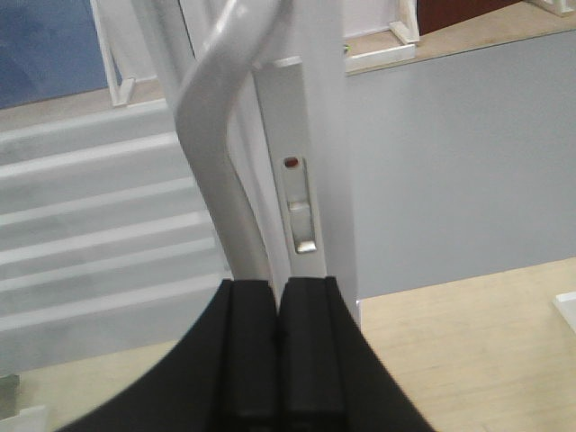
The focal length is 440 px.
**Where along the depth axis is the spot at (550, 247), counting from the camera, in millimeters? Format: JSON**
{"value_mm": 1341}

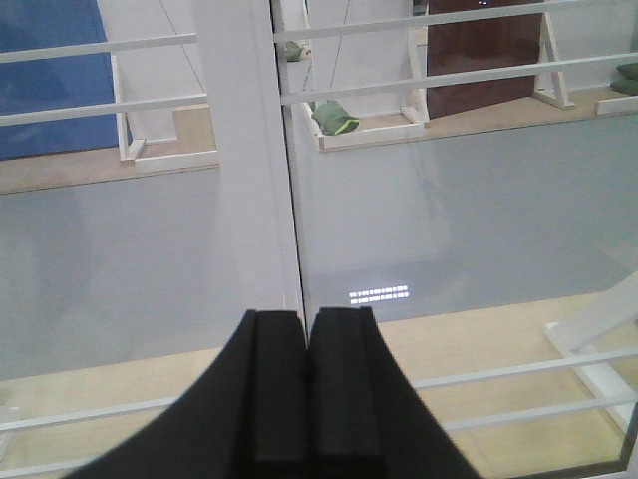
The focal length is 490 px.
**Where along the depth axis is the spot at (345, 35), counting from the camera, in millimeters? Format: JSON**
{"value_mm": 493}

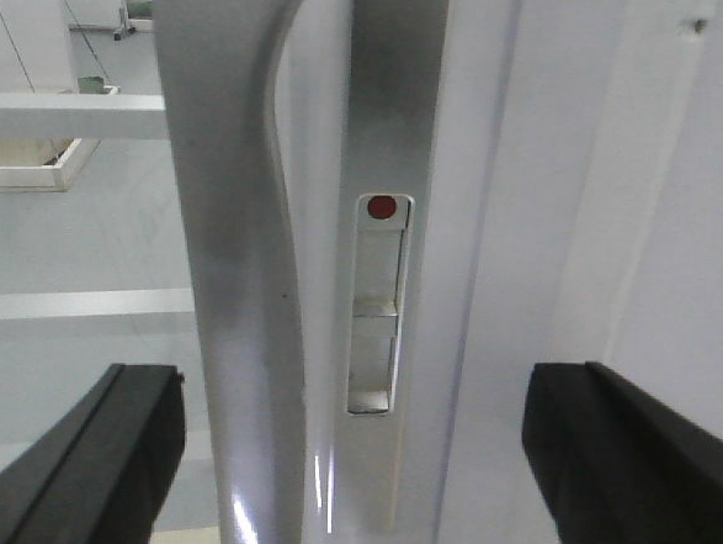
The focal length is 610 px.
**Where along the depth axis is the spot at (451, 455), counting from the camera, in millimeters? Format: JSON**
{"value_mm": 274}

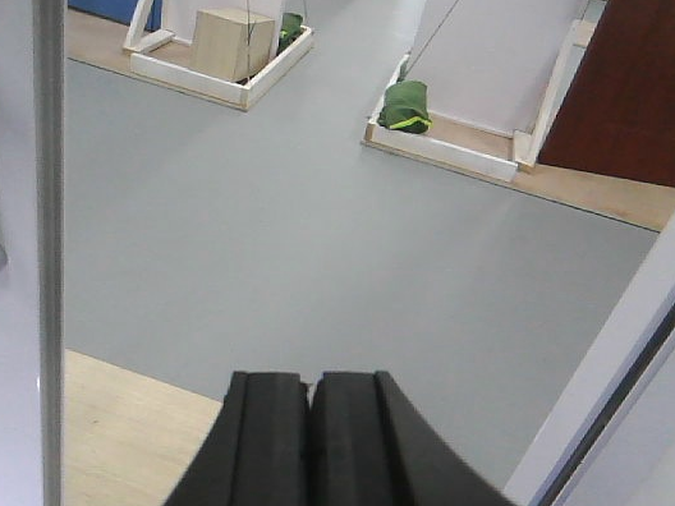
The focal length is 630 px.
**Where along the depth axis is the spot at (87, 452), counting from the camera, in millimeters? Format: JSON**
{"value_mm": 1140}

